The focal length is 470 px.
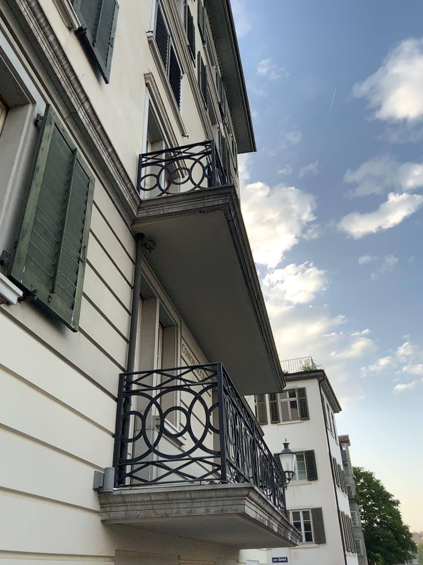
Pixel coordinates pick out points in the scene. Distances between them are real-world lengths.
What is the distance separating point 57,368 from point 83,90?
2233 millimetres

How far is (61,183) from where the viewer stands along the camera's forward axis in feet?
10.4

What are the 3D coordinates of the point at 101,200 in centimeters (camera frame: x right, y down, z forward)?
(-93, -67, 396)

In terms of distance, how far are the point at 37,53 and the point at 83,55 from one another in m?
1.32

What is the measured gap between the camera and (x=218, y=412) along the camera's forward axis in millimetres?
3520

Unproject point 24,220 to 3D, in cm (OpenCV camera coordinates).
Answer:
(-109, -35, 272)

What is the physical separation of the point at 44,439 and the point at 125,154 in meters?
3.16

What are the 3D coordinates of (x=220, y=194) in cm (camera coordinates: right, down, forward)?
(8, -83, 450)

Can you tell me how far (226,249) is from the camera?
4988mm

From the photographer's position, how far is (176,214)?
4.51 m

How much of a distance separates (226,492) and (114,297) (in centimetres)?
184

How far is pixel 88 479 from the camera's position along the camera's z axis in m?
3.11

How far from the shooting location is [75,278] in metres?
3.17

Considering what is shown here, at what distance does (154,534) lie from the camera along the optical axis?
408 centimetres

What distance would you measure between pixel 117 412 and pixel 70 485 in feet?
2.86

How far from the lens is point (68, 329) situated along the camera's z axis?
10.1ft

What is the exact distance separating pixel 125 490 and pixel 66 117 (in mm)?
2632

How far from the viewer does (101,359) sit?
11.8 feet
